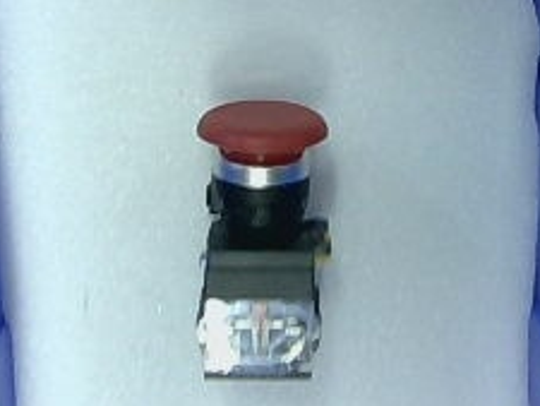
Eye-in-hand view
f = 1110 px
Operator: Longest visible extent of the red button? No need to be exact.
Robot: 4 centimetres
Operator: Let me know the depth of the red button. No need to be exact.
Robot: 32 centimetres
